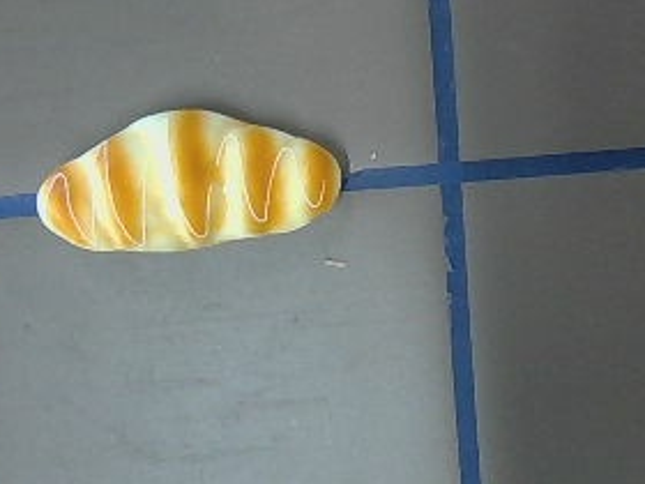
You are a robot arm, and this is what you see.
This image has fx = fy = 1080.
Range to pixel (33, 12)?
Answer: Maybe 51.4 centimeters.
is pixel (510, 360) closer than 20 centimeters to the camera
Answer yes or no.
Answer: no
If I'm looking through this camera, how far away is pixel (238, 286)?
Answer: Close to 52.1 centimeters.
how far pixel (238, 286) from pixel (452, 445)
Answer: Approximately 13.0 centimeters.
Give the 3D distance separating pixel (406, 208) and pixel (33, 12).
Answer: Somewhere around 19.2 centimeters.
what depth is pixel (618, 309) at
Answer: Pixel (618, 309) sits about 50.5 centimeters away.
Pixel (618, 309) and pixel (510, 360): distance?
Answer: roughly 5.7 centimeters
